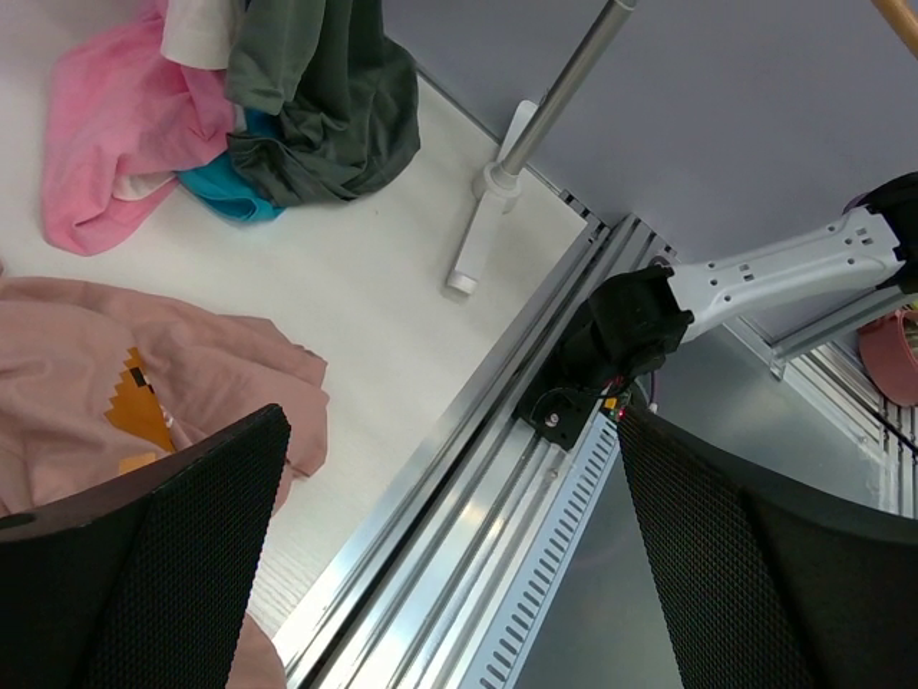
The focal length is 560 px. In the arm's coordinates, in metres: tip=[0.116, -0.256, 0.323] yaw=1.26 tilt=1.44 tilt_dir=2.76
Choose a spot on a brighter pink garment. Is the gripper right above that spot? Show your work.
Brighter pink garment: pixel (138, 115)
Spot straight below the gripper: (263, 588)
Gap right in the picture ~ -0.171 m
Gap up in the picture ~ 0.330 m
Picture right, in the arm's axes = (cos(yaw), sin(yaw)) = (cos(1.26), sin(1.26)) = (0.306, 0.952)
Picture up, in the arm's axes = (-sin(yaw), cos(yaw)) = (-0.952, 0.306)
Move = gap right * picture right + gap up * picture up = -0.171 * (0.306, 0.952) + 0.330 * (-0.952, 0.306) = (-0.366, -0.062) m
Target = tip + move = (0.116, -0.256) + (-0.366, -0.062) = (-0.250, -0.318) m
Length of the move = sqrt((-0.366)**2 + (-0.062)**2) = 0.371 m
Lined up (within 0.02 m)? 0.371 >= 0.02, so no
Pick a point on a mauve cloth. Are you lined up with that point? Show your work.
Mauve cloth: pixel (88, 348)
Spot straight below the gripper: (263, 588)
Gap right in the picture ~ -0.144 m
Gap up in the picture ~ 0.128 m
Picture right, in the arm's axes = (cos(yaw), sin(yaw)) = (cos(1.26), sin(1.26)) = (0.306, 0.952)
Picture up, in the arm's axes = (-sin(yaw), cos(yaw)) = (-0.952, 0.306)
Move = gap right * picture right + gap up * picture up = -0.144 * (0.306, 0.952) + 0.128 * (-0.952, 0.306) = (-0.166, -0.098) m
Target = tip + move = (0.116, -0.256) + (-0.166, -0.098) = (-0.050, -0.354) m
Length of the move = sqrt((-0.166)**2 + (-0.098)**2) = 0.193 m
Lined up (within 0.02 m)? 0.193 >= 0.02, so no
